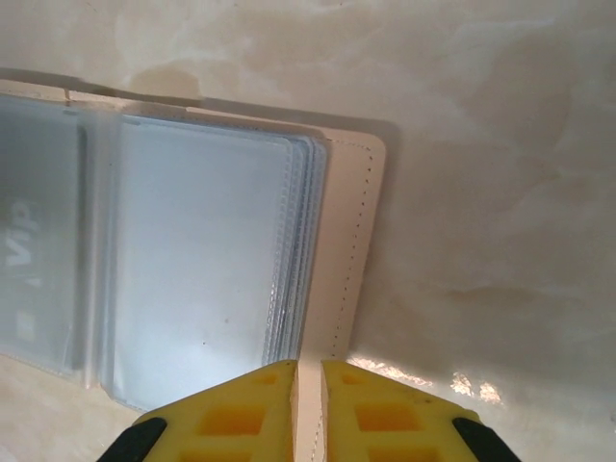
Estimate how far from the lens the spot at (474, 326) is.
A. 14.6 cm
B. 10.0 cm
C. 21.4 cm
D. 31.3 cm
B
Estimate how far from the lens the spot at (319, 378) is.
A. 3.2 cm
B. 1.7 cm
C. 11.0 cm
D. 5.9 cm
C
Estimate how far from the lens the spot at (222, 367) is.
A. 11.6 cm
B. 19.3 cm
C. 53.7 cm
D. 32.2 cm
A
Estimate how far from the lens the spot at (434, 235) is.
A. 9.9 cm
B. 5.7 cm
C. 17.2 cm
A
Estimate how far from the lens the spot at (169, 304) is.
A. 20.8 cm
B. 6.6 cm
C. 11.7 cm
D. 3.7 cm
C
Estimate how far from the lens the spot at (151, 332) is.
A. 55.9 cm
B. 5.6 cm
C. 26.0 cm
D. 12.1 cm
D
